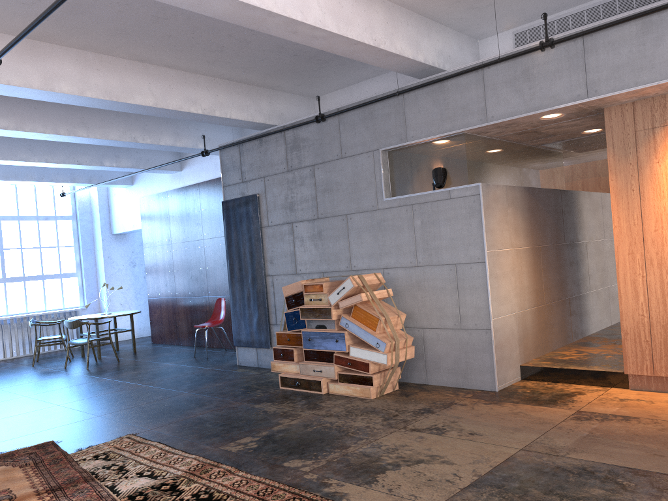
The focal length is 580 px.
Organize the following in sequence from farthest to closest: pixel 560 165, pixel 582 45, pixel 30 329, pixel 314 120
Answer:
pixel 30 329
pixel 560 165
pixel 314 120
pixel 582 45

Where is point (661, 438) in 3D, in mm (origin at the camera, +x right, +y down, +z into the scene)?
(2198, 1270, 4194)

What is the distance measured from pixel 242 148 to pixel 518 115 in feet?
14.1

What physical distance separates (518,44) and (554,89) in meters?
1.57

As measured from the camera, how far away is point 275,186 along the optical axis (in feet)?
26.2

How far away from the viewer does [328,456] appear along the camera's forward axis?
4.39 meters

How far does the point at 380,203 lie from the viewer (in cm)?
677

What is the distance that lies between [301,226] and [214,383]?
236 cm

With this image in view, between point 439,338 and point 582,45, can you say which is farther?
point 439,338

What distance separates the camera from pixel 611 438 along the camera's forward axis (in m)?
4.28

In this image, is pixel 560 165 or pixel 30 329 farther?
pixel 30 329

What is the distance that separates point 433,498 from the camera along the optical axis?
3.50 meters

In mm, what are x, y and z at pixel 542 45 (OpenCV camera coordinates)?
(1674, -1985, 5266)

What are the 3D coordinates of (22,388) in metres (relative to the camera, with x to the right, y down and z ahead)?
(-4.88, 1.82, 8.38)

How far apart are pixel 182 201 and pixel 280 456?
7.93m

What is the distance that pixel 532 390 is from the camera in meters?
5.84

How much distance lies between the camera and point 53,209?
13.0 metres

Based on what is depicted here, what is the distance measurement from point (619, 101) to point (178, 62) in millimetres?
4872

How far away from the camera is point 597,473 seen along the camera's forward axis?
12.0 feet

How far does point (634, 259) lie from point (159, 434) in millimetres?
4734

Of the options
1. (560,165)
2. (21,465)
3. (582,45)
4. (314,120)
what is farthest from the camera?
(560,165)

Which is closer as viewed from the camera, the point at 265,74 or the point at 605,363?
the point at 605,363

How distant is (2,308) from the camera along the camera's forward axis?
12168 mm
